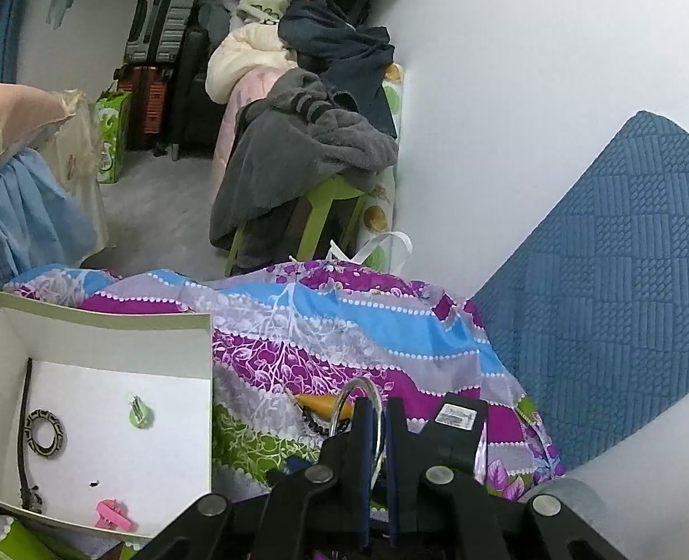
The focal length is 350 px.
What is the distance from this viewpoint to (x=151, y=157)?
1.367 metres

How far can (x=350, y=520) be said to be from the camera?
6.3 cm

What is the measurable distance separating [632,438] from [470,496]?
49.4 centimetres

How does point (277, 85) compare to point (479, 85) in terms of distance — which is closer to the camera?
point (479, 85)

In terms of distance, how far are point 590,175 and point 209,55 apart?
4.567 ft

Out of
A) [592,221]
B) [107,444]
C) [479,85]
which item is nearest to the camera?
[107,444]

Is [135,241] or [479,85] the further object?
[135,241]

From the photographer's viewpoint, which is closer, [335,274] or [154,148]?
[335,274]

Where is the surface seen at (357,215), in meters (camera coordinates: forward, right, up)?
(0.967, 0.034, 0.184)

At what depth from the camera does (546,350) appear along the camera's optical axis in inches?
17.53

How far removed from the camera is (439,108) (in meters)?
0.806

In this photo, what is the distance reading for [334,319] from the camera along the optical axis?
17.25 inches

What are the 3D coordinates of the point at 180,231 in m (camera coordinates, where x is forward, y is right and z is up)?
(1.099, -0.568, 0.177)

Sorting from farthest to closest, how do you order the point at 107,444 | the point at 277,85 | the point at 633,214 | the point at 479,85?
the point at 277,85, the point at 479,85, the point at 633,214, the point at 107,444

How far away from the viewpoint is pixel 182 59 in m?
1.102

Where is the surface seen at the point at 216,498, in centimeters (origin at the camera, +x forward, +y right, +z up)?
(6.3, -3.0, -4.8)

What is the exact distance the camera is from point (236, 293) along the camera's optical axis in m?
0.432

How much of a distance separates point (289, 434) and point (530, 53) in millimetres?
780

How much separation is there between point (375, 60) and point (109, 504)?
1.158 metres

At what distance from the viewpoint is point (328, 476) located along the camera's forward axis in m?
0.074

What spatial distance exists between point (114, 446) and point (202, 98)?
1.378 metres

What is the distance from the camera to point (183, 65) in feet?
3.657

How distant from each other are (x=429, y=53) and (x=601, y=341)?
903 millimetres
